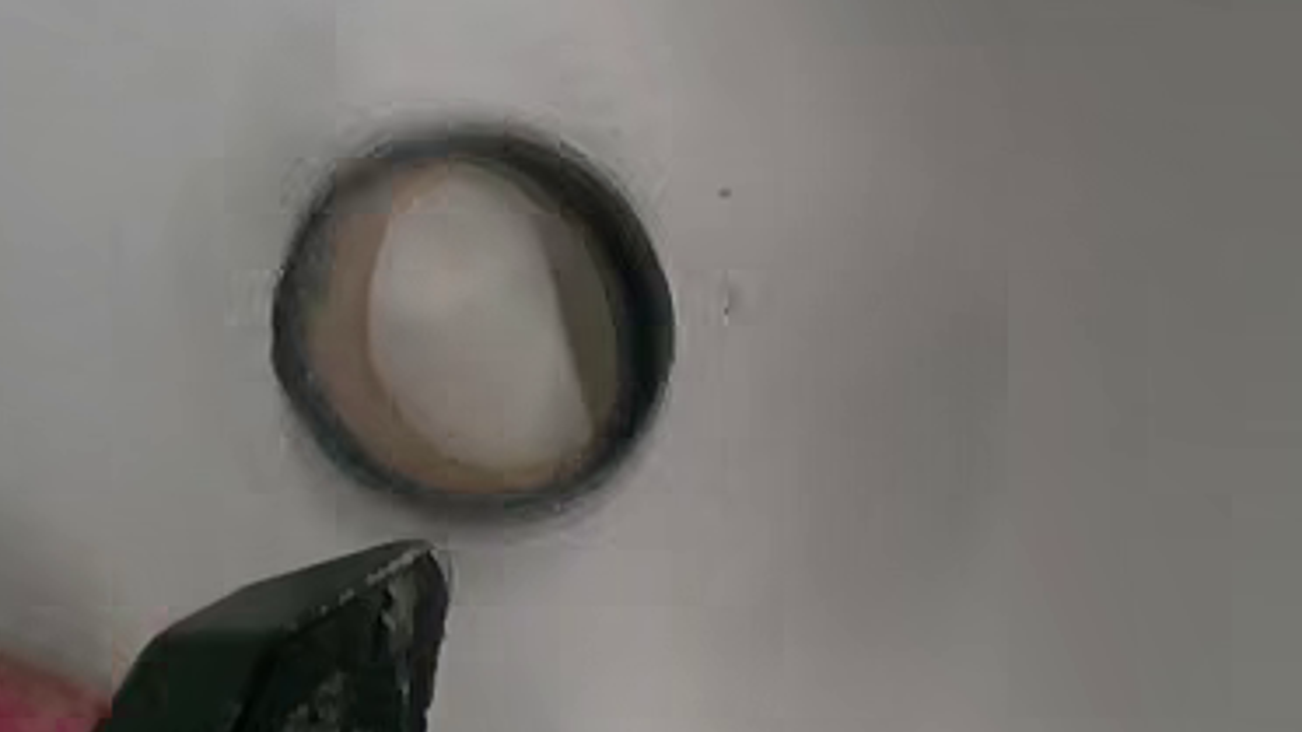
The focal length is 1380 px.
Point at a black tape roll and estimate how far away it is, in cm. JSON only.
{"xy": [320, 306], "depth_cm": 15.2}
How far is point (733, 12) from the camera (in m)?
0.138
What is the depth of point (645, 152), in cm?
14.3
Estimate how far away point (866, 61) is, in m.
0.138
